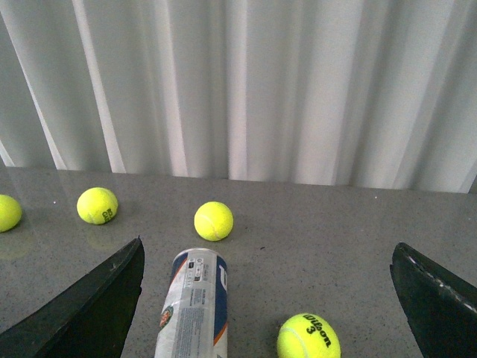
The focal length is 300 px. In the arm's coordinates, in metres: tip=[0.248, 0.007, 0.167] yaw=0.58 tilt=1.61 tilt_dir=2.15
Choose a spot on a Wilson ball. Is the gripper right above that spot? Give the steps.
Wilson ball: pixel (307, 338)
Where the gripper would land: below the picture
Offset right in the picture ≈ 0.056 m
Offset up in the picture ≈ 0.115 m
Picture right, in the arm's axes = (cos(yaw), sin(yaw)) = (cos(0.58), sin(0.58)) = (0.836, 0.548)
Picture up, in the arm's axes = (-sin(yaw), cos(yaw)) = (-0.548, 0.836)
Move = offset right · picture right + offset up · picture up = 0.056 · (0.836, 0.548) + 0.115 · (-0.548, 0.836) = (-0.016, 0.127) m
Goal = tip + move = (0.248, 0.007) + (-0.016, 0.127) = (0.232, 0.134) m
Length of the move = √((-0.016)² + 0.127²) = 0.128 m
Lined up (within 0.02 m)? 0.128 ≥ 0.02, so no
